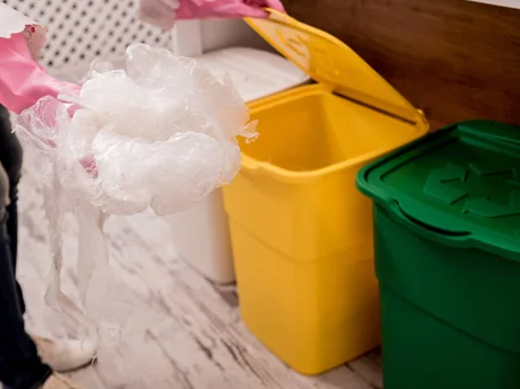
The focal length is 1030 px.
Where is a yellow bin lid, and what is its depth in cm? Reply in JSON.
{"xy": [334, 65], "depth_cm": 176.9}
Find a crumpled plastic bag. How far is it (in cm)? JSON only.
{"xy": [129, 161], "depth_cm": 124.2}
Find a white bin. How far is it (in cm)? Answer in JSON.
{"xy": [209, 212], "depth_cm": 195.9}
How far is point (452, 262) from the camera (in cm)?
146.0
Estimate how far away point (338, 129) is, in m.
1.899
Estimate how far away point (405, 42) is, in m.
1.939
